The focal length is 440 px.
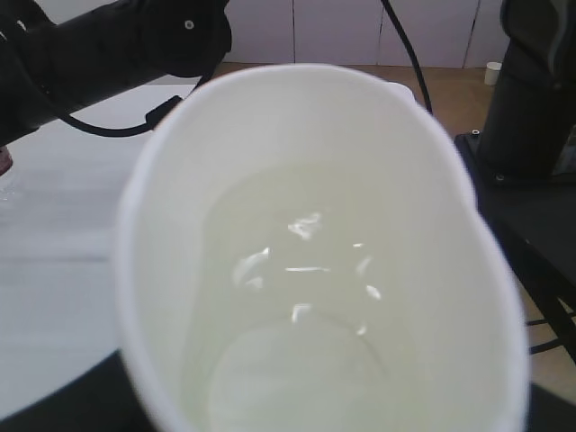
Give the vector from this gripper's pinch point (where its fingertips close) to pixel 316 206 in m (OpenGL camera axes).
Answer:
(0.006, 0.034, -0.018)

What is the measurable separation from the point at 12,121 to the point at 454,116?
212.3 cm

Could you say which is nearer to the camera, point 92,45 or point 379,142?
point 379,142

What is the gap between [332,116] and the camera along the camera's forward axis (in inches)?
4.58

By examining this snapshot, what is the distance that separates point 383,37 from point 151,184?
236.5 cm

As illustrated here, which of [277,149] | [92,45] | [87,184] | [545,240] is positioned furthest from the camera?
[87,184]

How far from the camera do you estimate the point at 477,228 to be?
8.4 centimetres

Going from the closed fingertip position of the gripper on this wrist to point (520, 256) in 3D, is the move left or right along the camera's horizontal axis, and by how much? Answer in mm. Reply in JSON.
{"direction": "right", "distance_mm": 191}

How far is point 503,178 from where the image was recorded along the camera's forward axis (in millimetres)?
414

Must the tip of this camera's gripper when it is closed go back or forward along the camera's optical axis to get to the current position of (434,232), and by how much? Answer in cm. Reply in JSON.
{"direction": "back", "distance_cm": 2.1}

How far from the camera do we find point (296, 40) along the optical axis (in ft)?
7.40

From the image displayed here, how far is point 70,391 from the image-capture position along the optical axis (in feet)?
0.24

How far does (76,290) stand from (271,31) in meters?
2.12

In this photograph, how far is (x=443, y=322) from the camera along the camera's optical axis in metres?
0.09

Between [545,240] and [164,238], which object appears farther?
[545,240]

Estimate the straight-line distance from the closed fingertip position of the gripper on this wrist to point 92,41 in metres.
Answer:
0.26

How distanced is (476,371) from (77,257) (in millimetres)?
357

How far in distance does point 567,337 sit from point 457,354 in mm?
296

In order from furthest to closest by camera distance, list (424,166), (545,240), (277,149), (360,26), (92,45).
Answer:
(360,26) > (545,240) > (92,45) > (277,149) > (424,166)

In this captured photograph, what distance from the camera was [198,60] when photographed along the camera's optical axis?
0.960ft

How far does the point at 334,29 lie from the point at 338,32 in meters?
0.03

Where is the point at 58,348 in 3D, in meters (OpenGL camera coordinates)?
(-0.159, -0.102, -0.308)

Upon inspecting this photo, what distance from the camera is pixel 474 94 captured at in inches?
90.86

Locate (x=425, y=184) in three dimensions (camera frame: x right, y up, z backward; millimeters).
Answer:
(32, 4, -103)

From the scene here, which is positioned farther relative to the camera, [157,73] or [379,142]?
[157,73]

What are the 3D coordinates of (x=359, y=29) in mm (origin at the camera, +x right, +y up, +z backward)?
(356, 856, -2215)

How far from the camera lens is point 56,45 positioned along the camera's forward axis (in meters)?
0.29
